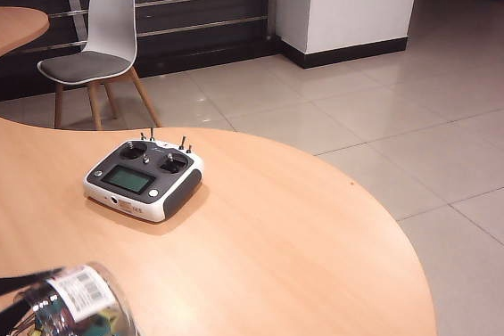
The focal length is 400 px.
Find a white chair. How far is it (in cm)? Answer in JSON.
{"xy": [97, 46], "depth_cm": 230.3}
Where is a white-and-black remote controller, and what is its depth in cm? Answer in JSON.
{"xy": [146, 177], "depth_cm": 66.0}
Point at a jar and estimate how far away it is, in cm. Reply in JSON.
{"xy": [76, 332], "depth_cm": 32.9}
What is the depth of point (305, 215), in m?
0.646
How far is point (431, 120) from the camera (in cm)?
253.2
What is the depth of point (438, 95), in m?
2.812
